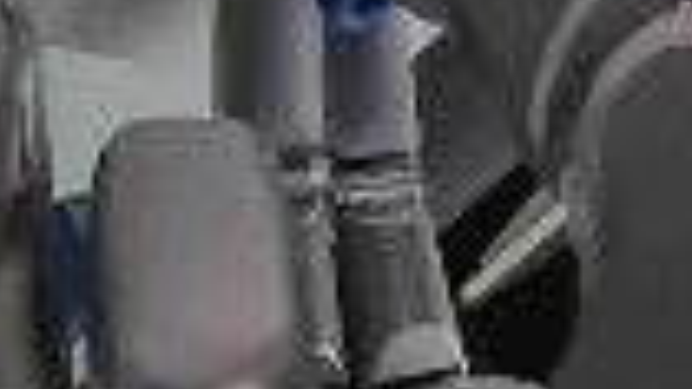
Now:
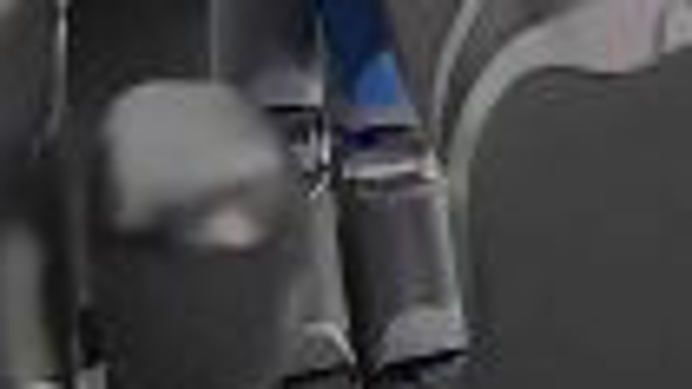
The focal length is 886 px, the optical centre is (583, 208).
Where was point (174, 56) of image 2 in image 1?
hidden
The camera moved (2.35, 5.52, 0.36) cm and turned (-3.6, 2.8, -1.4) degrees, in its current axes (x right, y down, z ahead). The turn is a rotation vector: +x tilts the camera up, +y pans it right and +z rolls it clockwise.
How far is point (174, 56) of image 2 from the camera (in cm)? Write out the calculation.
Same point in image 1: hidden, so can't triangulate
Depth by eye: about 36.1 cm
